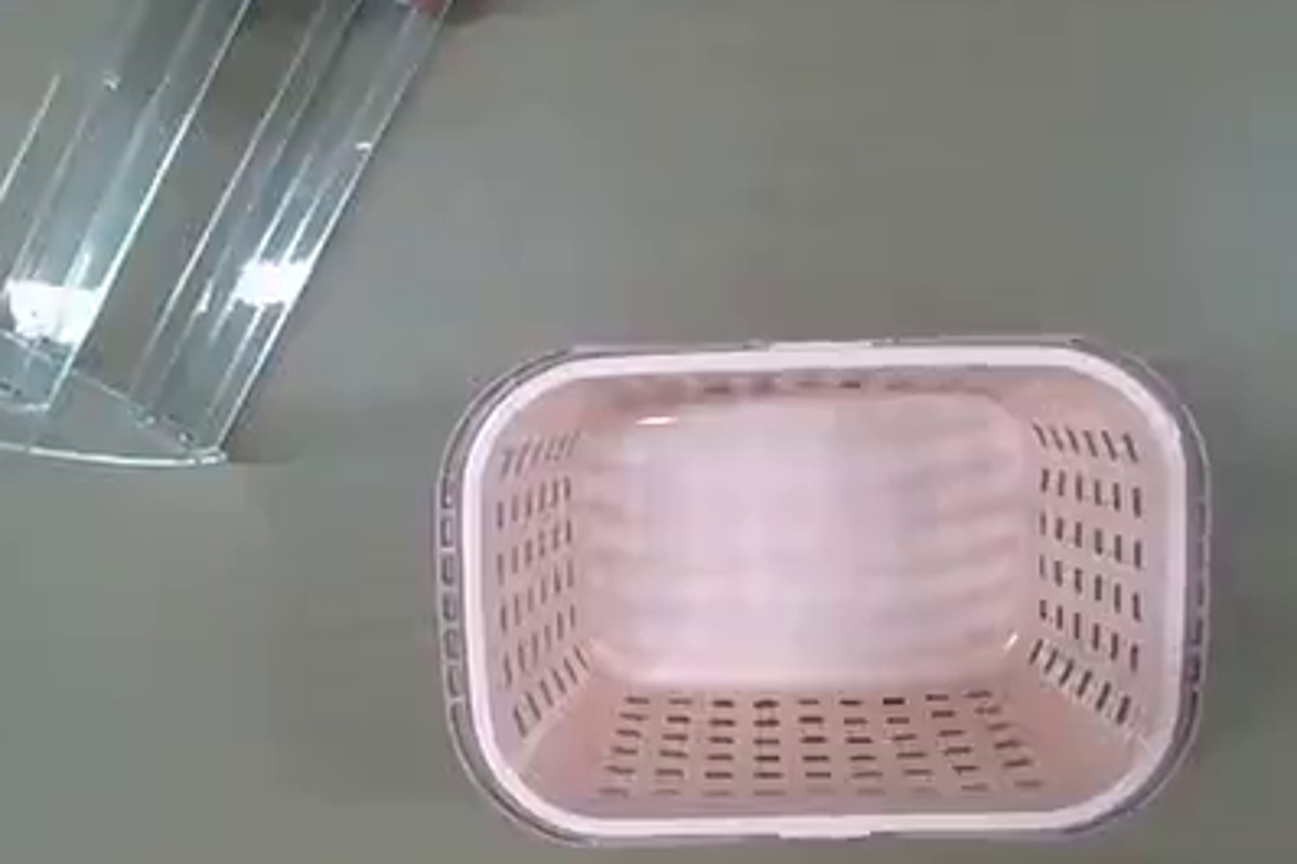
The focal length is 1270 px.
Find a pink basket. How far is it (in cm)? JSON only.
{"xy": [796, 591], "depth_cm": 66.7}
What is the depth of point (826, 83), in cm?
63.6
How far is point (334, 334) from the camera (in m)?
0.656
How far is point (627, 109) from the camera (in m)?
0.638
